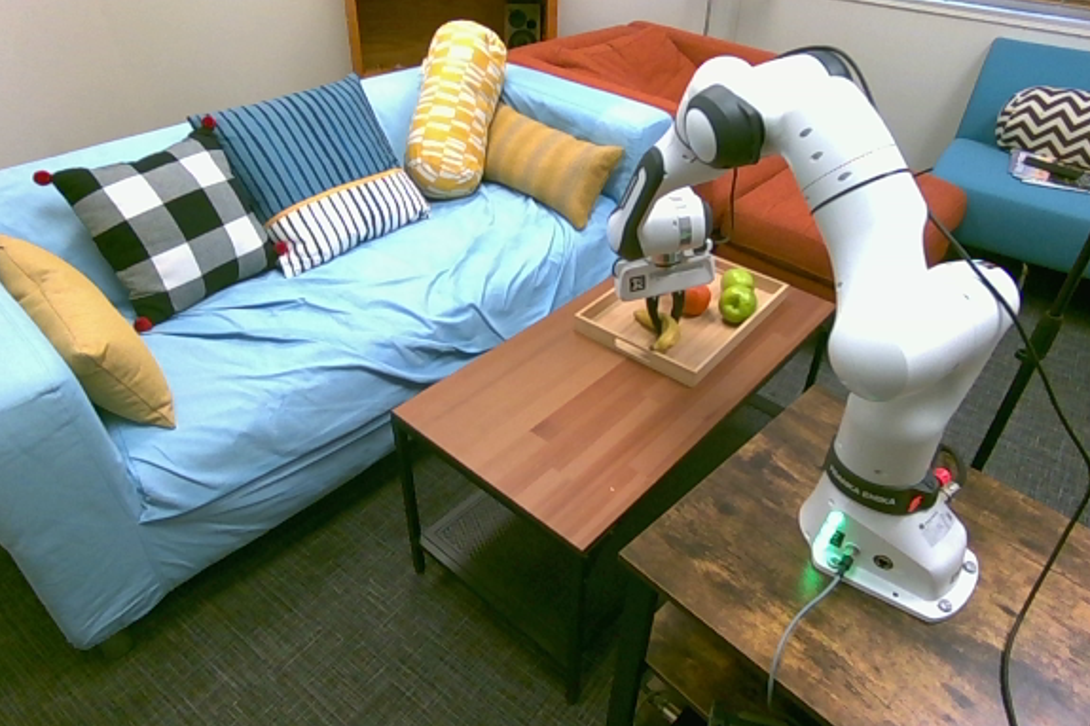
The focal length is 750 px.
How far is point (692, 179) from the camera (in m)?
1.122
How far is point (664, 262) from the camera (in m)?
1.403
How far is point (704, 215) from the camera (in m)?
1.276
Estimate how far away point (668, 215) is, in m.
1.266
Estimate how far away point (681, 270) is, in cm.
145.0
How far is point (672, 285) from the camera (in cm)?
145.8
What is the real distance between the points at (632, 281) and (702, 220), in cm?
20.9
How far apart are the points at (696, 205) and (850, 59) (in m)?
0.402
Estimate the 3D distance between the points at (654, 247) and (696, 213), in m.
0.092
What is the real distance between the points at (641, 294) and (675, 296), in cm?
7.8
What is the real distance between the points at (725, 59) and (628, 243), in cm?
35.3
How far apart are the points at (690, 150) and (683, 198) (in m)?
0.202
